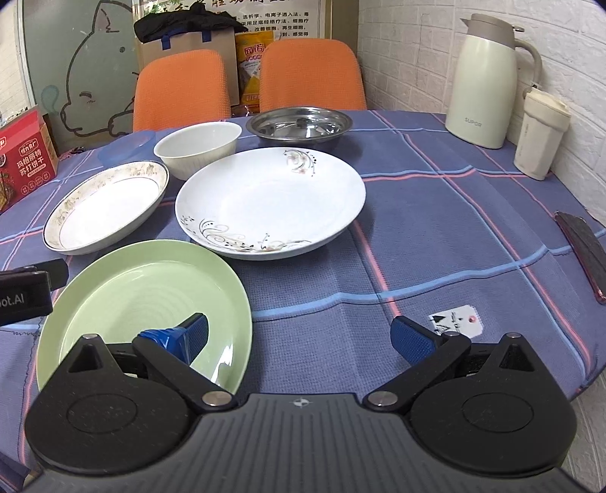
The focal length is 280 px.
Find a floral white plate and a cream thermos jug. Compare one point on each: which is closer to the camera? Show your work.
Floral white plate: pixel (271, 201), depth ≈ 27.8 cm
Cream thermos jug: pixel (487, 82), depth ≈ 34.5 cm
Compare the depths: 27.8 < 34.5
Closer: floral white plate
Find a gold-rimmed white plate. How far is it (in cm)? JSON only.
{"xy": [106, 205], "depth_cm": 28.3}
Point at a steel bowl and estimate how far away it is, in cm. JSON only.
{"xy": [299, 125], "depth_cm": 38.1}
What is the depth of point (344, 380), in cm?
15.0
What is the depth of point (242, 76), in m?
1.049
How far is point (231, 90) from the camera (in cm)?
102.5
